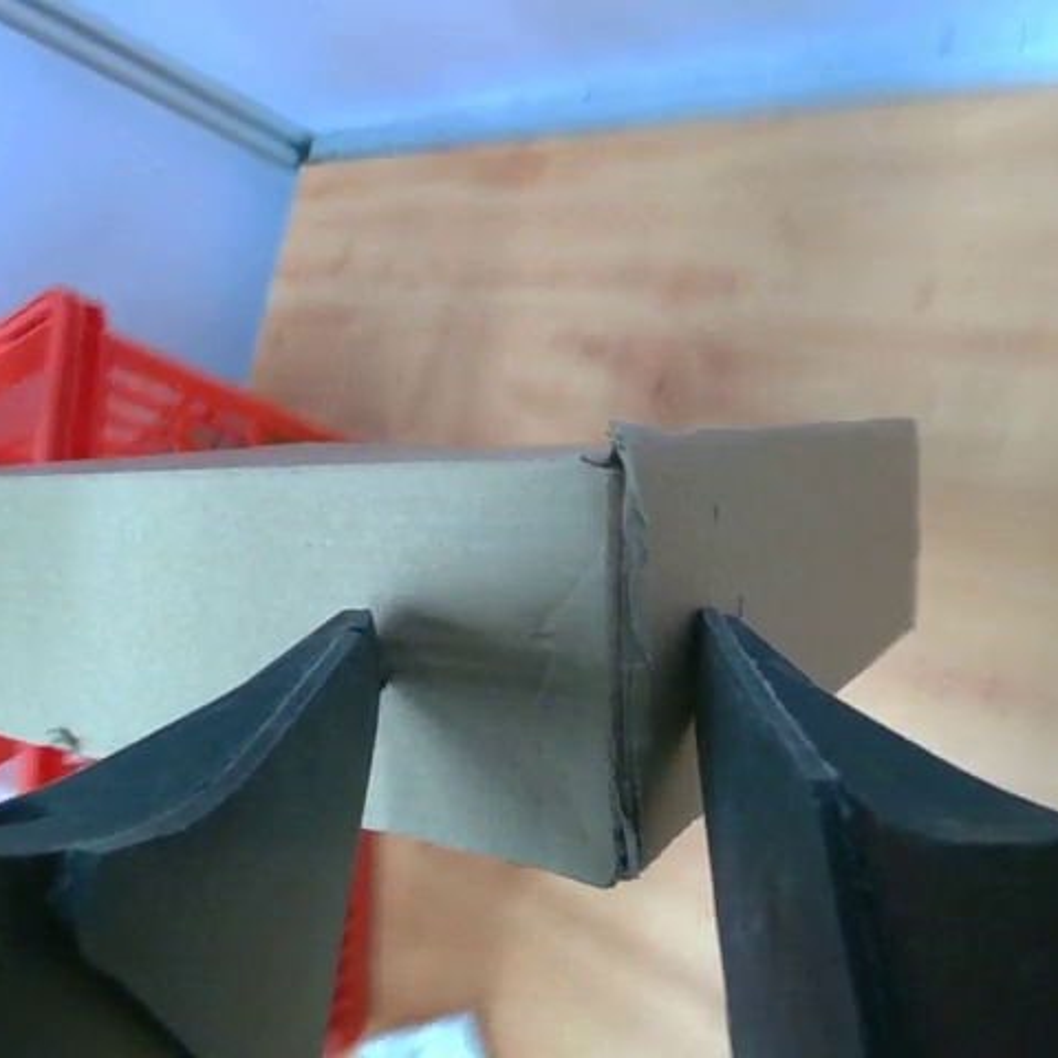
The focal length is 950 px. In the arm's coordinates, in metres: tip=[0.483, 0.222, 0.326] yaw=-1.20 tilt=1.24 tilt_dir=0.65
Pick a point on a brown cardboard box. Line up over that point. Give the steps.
Brown cardboard box: at (73, 594)
Where the gripper would land: (490, 637)
Error right in the picture ≈ -0.103 m
Error up in the picture ≈ 0.017 m
Picture right, in the arm's axes = (cos(yaw), sin(yaw)) = (cos(-1.20), sin(-1.20)) = (0.362, -0.932)
Picture up, in the arm's axes = (-sin(yaw), cos(yaw)) = (0.932, 0.362)
Move = error right · picture right + error up · picture up = -0.103 · (0.362, -0.932) + 0.017 · (0.932, 0.362) = (-0.021, 0.102) m
Target = tip + move = (0.483, 0.222) + (-0.021, 0.102) = (0.462, 0.324) m
Distance to move = √((-0.021)² + 0.102²) = 0.104 m
Lined up before the move (within 0.02 m)? 0.104 ≥ 0.02, so no
